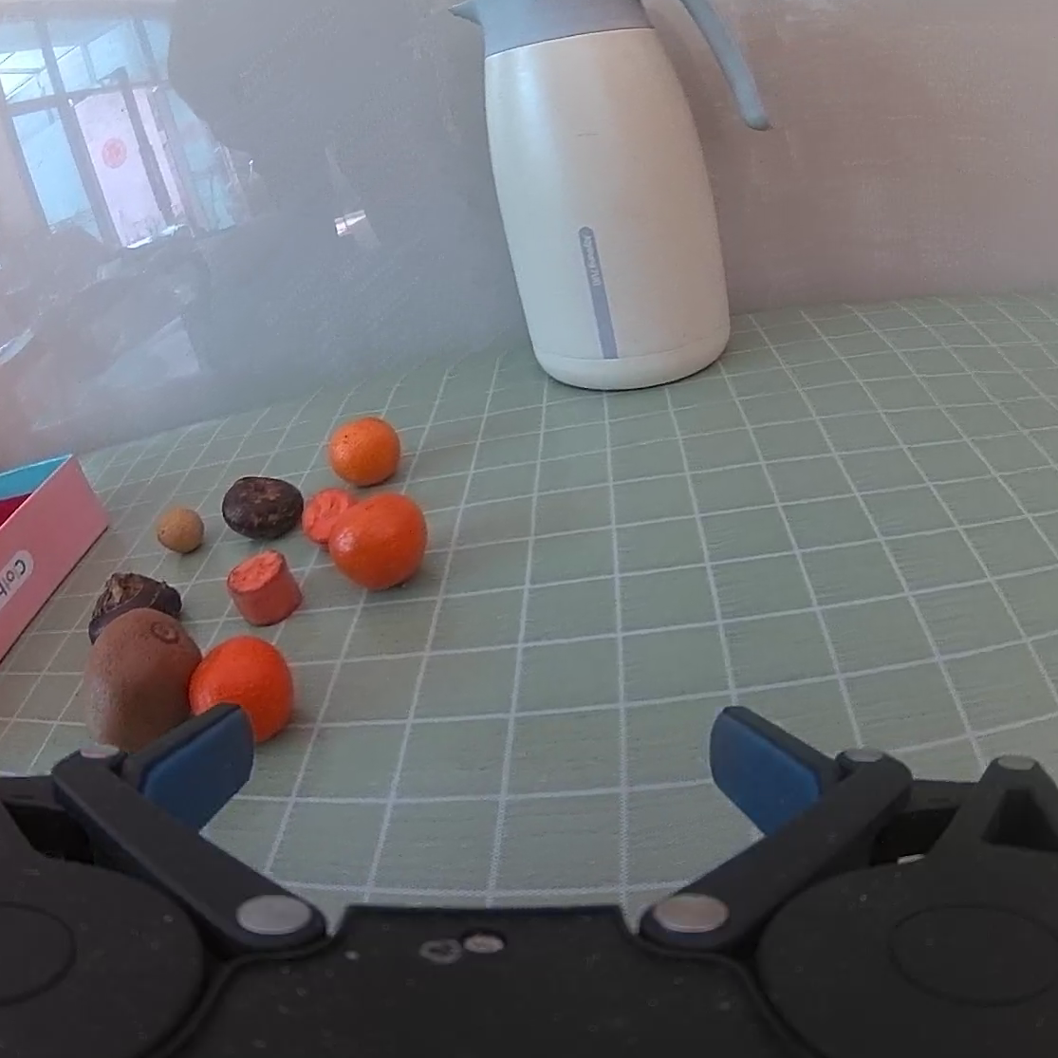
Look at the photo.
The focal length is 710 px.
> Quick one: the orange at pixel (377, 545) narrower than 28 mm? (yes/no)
No.
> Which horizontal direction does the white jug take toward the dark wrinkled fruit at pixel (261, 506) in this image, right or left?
Left.
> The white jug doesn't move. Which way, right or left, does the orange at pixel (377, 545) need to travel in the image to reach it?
Right.
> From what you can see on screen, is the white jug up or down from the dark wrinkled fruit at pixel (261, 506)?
Up.
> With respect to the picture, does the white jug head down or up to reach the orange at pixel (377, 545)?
Down.
